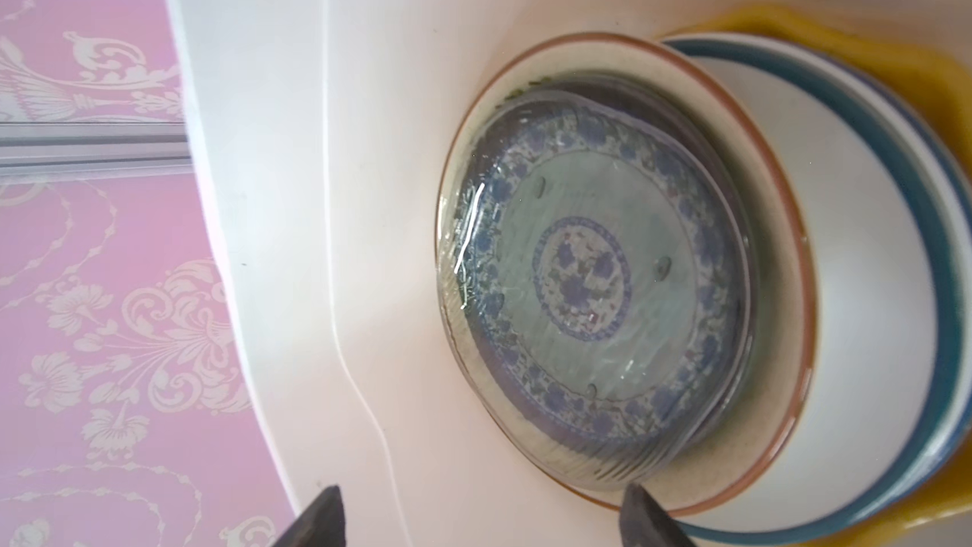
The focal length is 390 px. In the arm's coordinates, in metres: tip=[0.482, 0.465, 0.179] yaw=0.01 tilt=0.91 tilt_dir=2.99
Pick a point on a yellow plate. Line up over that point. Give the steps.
Yellow plate: pixel (929, 78)
Going straight down, the gripper lands at: (666, 373)
Error right in the image ≈ 0.043 m
Error up in the image ≈ 0.093 m
Image right, in the arm's axes = (cos(yaw), sin(yaw)) = (cos(0.01), sin(0.01)) = (1.000, 0.010)
Image up, in the arm's axes = (-sin(yaw), cos(yaw)) = (-0.010, 1.000)
Move = error right × image right + error up × image up = 0.043 × (1.000, 0.010) + 0.093 × (-0.010, 1.000) = (0.042, 0.093) m
Target = tip + move = (0.482, 0.465) + (0.042, 0.093) = (0.524, 0.558) m
Distance to move = √(0.042² + 0.093²) = 0.102 m
Lined up to begin with (within 0.02 m)? 0.102 ≥ 0.02, so no
